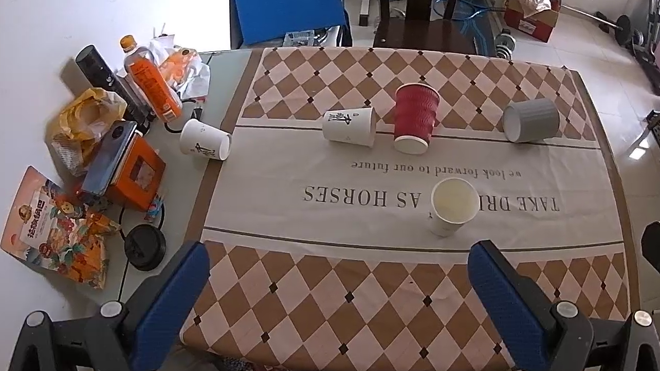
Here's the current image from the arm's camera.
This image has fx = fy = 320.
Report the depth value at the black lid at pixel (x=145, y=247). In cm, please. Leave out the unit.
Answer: 48.5
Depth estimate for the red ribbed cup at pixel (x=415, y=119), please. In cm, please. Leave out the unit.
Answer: 54.4
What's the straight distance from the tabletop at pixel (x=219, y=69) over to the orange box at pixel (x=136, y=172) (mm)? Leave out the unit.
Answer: 359
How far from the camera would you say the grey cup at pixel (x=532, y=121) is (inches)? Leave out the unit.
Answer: 20.5
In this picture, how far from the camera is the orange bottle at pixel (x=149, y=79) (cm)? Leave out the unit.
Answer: 56.1
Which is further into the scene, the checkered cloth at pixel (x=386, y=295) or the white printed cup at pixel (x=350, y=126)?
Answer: white printed cup
